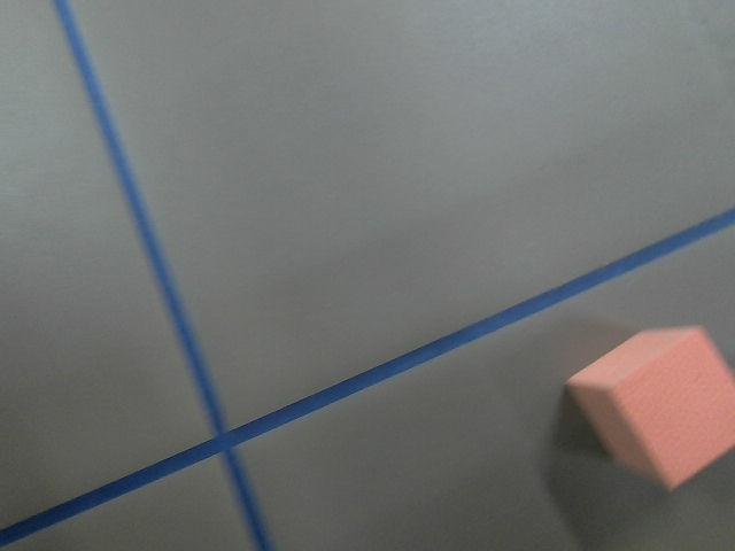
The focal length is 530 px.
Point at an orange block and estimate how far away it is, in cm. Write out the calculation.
Pixel: (657, 396)
Opposite edges: (624, 342), (706, 465)
Apparent size = sqrt((706 - 624)^2 + (465 - 342)^2) = 148 px
True size ≈ 8.4 cm
Distance from the camera = focal length * true size / apparent size = 530 * 8.4 / 148 = 30.1 cm
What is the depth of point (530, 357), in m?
0.346
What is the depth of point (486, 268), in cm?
35.2
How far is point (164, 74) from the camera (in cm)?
36.3
